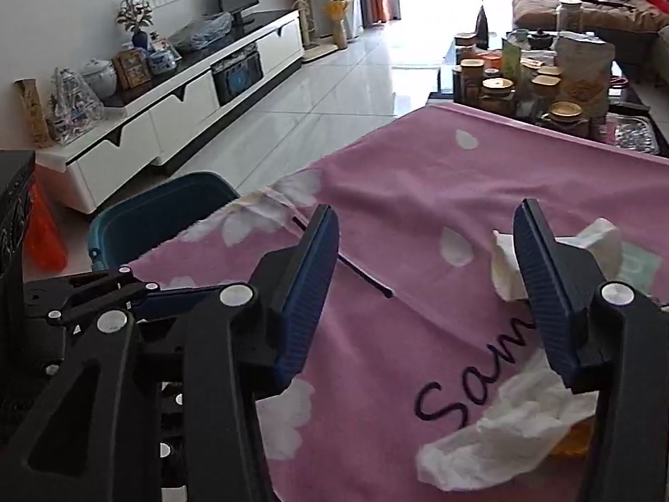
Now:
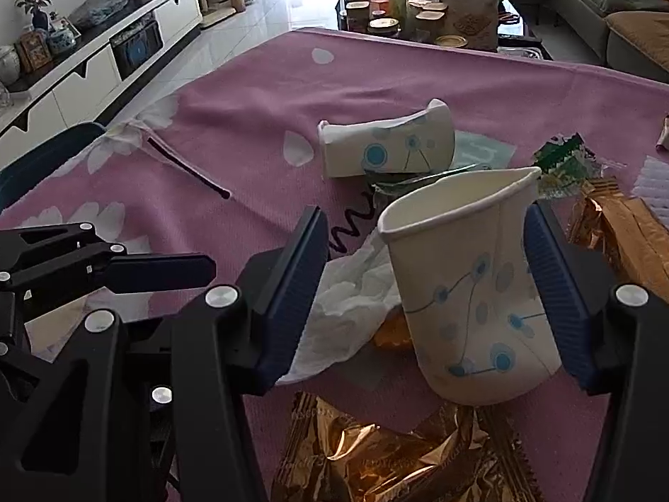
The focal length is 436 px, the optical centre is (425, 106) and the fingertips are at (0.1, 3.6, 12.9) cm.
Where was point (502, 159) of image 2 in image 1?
[650, 271]
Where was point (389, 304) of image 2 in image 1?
[568, 421]
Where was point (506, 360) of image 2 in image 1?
out of view
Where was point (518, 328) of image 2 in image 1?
out of view
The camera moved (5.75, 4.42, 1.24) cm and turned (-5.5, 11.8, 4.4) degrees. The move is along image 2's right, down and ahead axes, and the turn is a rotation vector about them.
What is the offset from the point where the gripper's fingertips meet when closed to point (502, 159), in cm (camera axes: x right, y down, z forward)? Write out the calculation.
Same point in image 1: (650, 271)
Lens distortion: too large to triangulate
Depth ≈ 29.2 cm
Right of the camera ≈ 5.3 cm
Down from the camera ≈ 3.6 cm
Offset = (right, down, depth) - fingertips = (5.3, 3.6, 29.2) - (0.1, 3.6, 12.9) = (5.2, 0.0, 16.3) cm
Would closing now pinch that exact spot? no
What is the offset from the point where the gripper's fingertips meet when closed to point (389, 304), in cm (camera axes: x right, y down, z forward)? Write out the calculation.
Same point in image 1: (568, 421)
Lens distortion: too large to triangulate
Depth ≈ 17.6 cm
Right of the camera ≈ -1.6 cm
Down from the camera ≈ 8.6 cm
Offset = (right, down, depth) - fingertips = (-1.6, 8.6, 17.6) - (0.1, 3.6, 12.9) = (-1.7, 5.0, 4.7) cm
Would closing now pinch that exact spot? no
